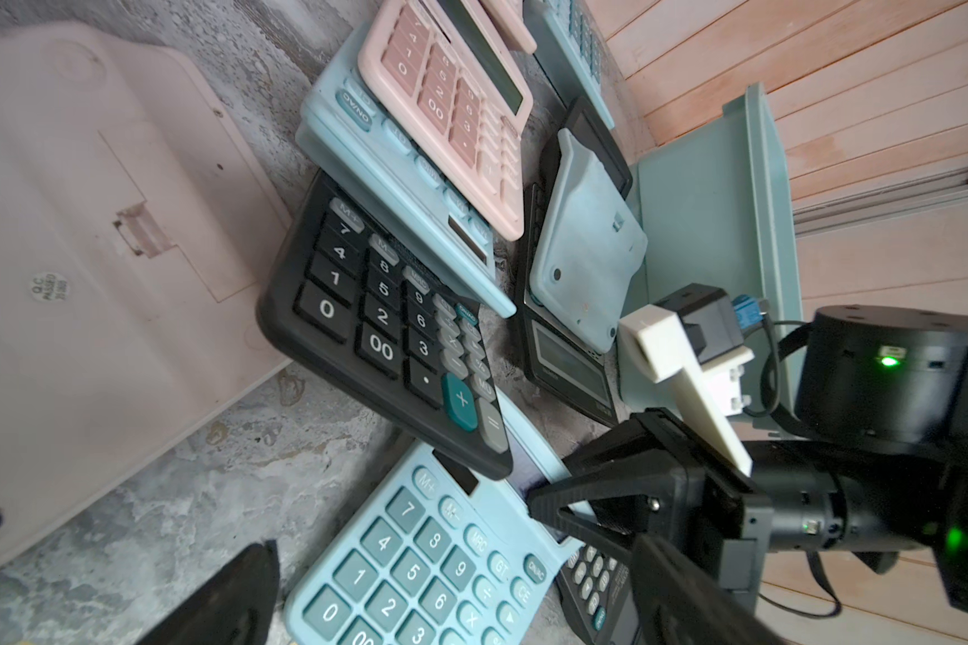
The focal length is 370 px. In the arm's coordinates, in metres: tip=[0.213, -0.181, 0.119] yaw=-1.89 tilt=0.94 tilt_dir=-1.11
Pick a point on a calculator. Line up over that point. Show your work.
Calculator: pixel (426, 577)
Going straight down, the gripper lands at: (294, 485)
Gap right in the picture: about 0.055 m
Gap up in the picture: about -0.044 m
Picture right, in the arm's axes = (cos(yaw), sin(yaw)) = (cos(-1.89), sin(-1.89)) = (-0.314, -0.949)
Picture up, in the arm's axes = (-sin(yaw), cos(yaw)) = (0.949, -0.314)
Move = gap right * picture right + gap up * picture up = 0.055 * (-0.314, -0.949) + (-0.044) * (0.949, -0.314) = (-0.059, -0.038) m
Target = tip + move = (0.213, -0.181) + (-0.059, -0.038) = (0.154, -0.219) m
Length of the move = sqrt((-0.059)^2 + (-0.038)^2) = 0.070 m
Already lined up (within 0.02 m)? 0.070 >= 0.02, so no
